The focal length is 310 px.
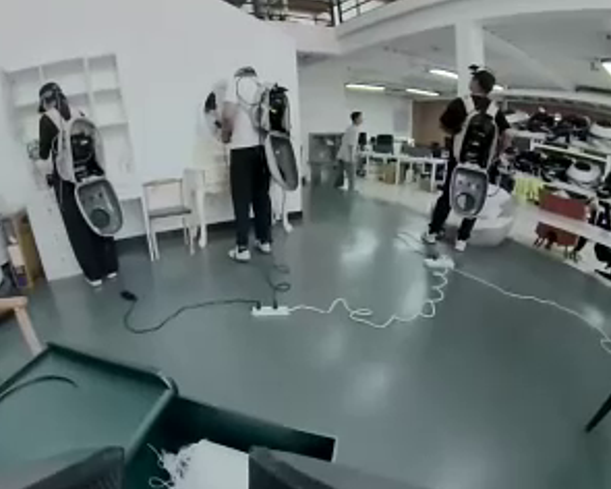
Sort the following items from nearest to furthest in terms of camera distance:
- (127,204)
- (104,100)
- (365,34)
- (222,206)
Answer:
(104,100), (127,204), (222,206), (365,34)

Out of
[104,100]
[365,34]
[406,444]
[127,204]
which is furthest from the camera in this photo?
[365,34]

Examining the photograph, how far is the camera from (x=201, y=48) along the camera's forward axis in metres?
2.72

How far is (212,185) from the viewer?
9.541 ft

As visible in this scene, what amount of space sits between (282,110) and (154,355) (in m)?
1.96

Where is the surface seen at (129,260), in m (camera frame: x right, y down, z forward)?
(-1.533, 0.104, 2.475)

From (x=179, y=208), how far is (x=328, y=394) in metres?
2.12

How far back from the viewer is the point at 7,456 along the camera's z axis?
103 mm

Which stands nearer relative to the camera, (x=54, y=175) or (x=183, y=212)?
(x=54, y=175)

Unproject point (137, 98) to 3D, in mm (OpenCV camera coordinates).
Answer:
(-1382, -1373, 2453)

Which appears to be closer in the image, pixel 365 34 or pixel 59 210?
pixel 59 210

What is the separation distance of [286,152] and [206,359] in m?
1.66

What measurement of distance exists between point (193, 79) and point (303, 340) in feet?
8.39

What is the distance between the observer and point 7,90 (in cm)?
176.9

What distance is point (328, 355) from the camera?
1.48 meters

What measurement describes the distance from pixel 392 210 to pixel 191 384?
376.1cm

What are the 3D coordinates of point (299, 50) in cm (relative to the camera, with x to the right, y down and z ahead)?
(6.6, -298.0, 474.3)

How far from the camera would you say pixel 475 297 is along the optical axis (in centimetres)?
217.9

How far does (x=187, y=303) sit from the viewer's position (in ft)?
6.01

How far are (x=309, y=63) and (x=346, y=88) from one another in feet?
3.73

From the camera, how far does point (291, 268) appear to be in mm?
2422

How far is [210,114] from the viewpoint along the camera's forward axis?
2.85 m

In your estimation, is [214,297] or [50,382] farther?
[214,297]
